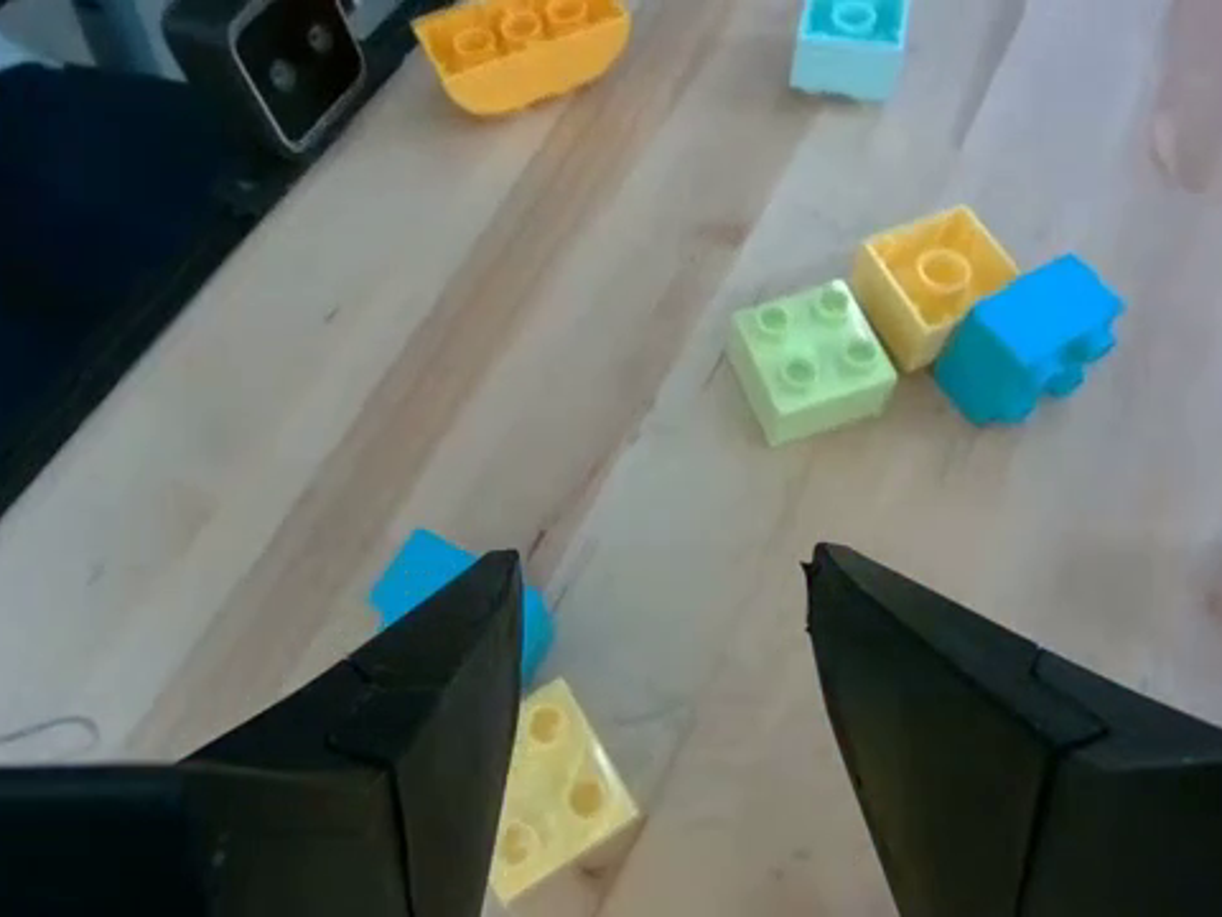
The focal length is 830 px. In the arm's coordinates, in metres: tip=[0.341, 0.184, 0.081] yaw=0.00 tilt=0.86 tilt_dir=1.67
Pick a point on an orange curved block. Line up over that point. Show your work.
Orange curved block: at (515, 49)
Where the gripper would land: (696, 725)
Error right in the image ~ -0.047 m
Error up in the image ~ 0.200 m
Image right, in the arm's axes = (cos(yaw), sin(yaw)) = (cos(0.00), sin(0.00)) = (1.000, 0.000)
Image up, in the arm's axes = (-sin(yaw), cos(yaw)) = (0.000, 1.000)
Move = error right * image right + error up * image up = -0.047 * (1.000, 0.000) + 0.200 * (0.000, 1.000) = (-0.047, 0.200) m
New position = tip + move = (0.341, 0.184) + (-0.047, 0.200) = (0.294, 0.384) m
Length of the move = sqrt((-0.047)**2 + 0.200**2) = 0.205 m
Lined up to begin with (within 0.02 m)? 0.205 >= 0.02, so no
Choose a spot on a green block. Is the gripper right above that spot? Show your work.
Green block: at (808, 360)
Where the gripper would land: (696, 725)
Error right in the image ~ 0.031 m
Error up in the image ~ 0.081 m
Image right, in the arm's axes = (cos(yaw), sin(yaw)) = (cos(0.00), sin(0.00)) = (1.000, 0.000)
Image up, in the arm's axes = (-sin(yaw), cos(yaw)) = (0.000, 1.000)
Move = error right * image right + error up * image up = 0.031 * (1.000, 0.000) + 0.081 * (0.000, 1.000) = (0.031, 0.081) m
New position = tip + move = (0.341, 0.184) + (0.031, 0.081) = (0.372, 0.265) m
Length of the move = sqrt(0.031**2 + 0.081**2) = 0.087 m
Lined up (within 0.02 m)? 0.087 >= 0.02, so no
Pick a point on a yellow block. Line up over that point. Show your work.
Yellow block: at (933, 266)
Where the gripper would land: (696, 725)
Error right in the image ~ 0.067 m
Error up in the image ~ 0.111 m
Image right, in the arm's axes = (cos(yaw), sin(yaw)) = (cos(0.00), sin(0.00)) = (1.000, 0.000)
Image up, in the arm's axes = (-sin(yaw), cos(yaw)) = (0.000, 1.000)
Move = error right * image right + error up * image up = 0.067 * (1.000, 0.000) + 0.111 * (0.000, 1.000) = (0.067, 0.111) m
New position = tip + move = (0.341, 0.184) + (0.067, 0.111) = (0.408, 0.295) m
Length of the move = sqrt(0.067**2 + 0.111**2) = 0.130 m
Lined up to begin with (within 0.02 m)? 0.130 >= 0.02, so no
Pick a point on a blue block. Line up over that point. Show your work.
Blue block: at (1034, 332)
Where the gripper would land: (696, 725)
Error right in the image ~ 0.083 m
Error up in the image ~ 0.081 m
Image right, in the arm's axes = (cos(yaw), sin(yaw)) = (cos(0.00), sin(0.00)) = (1.000, 0.000)
Image up, in the arm's axes = (-sin(yaw), cos(yaw)) = (0.000, 1.000)
Move = error right * image right + error up * image up = 0.083 * (1.000, 0.000) + 0.081 * (0.000, 1.000) = (0.083, 0.081) m
New position = tip + move = (0.341, 0.184) + (0.083, 0.081) = (0.424, 0.265) m
Length of the move = sqrt(0.083**2 + 0.081**2) = 0.116 m
Lined up to begin with (within 0.02 m)? 0.116 >= 0.02, so no
